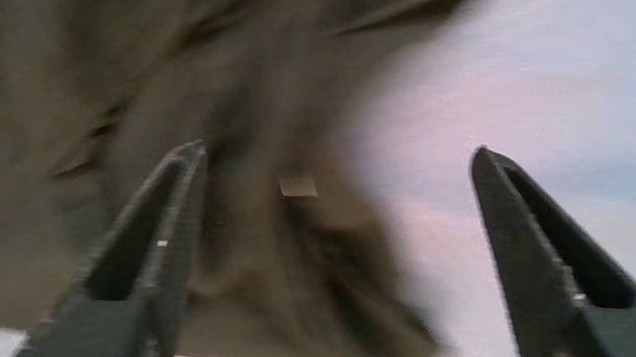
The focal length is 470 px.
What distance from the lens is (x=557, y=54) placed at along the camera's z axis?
0.18 meters

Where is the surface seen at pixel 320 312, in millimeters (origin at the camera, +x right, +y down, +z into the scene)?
(1, 54, 189)

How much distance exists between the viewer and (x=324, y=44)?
16.7 cm

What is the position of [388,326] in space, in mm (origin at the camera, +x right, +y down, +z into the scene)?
(29, 62, 198)

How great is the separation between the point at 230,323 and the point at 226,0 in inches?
5.12

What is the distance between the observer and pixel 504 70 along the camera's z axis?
184mm

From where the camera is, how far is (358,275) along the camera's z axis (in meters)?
0.20

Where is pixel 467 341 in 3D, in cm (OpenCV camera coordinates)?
(7.0, 7.7, 22.5)

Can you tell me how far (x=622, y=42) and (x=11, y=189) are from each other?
25.7 cm

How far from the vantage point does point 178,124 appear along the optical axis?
174 millimetres

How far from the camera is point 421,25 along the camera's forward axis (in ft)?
0.58

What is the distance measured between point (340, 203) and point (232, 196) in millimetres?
45

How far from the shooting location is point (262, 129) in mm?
172

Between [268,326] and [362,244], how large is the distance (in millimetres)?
52

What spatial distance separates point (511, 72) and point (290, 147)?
0.09 metres

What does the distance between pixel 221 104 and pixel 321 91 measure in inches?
1.48

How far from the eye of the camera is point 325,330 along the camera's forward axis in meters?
0.19

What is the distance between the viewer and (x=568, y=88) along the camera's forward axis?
0.18 m
